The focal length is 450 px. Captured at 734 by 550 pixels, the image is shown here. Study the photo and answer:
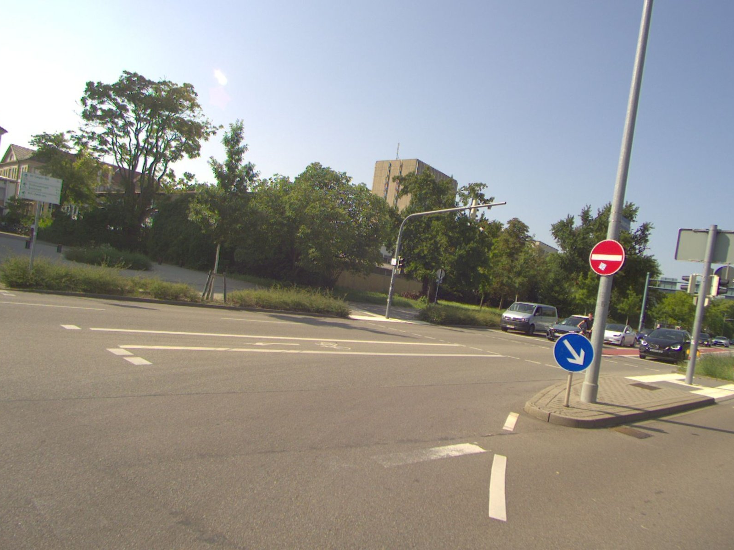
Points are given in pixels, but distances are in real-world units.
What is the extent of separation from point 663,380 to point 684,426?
268 inches

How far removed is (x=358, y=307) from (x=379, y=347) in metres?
13.9

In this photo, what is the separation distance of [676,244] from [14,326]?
55.4 feet

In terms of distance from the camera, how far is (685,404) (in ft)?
29.0

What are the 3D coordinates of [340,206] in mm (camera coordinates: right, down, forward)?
(-1533, -3828, 26428)

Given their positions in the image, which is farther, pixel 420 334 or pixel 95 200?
pixel 95 200

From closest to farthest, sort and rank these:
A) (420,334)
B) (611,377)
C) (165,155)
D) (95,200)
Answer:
(611,377)
(420,334)
(165,155)
(95,200)

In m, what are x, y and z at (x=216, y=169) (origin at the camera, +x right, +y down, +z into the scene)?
(-5.63, -3.80, 17.05)

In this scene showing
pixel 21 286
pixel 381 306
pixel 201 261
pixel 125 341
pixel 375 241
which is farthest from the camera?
pixel 201 261

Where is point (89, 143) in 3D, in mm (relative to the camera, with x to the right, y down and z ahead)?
(-24544, -11200, 40551)

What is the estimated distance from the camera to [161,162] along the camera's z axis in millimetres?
44735

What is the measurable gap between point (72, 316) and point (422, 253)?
29.6 meters

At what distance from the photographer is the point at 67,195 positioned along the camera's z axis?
47781mm

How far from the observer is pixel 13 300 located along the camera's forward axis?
1123 cm

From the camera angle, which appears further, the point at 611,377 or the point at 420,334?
the point at 420,334

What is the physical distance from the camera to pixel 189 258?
35396 mm

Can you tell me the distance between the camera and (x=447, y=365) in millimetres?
10471

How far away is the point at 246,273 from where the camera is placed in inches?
1455

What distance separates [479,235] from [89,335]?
114 feet

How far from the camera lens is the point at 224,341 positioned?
31.3 feet

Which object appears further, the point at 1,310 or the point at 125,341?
the point at 1,310

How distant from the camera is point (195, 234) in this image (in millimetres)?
34304

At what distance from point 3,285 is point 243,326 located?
7475mm
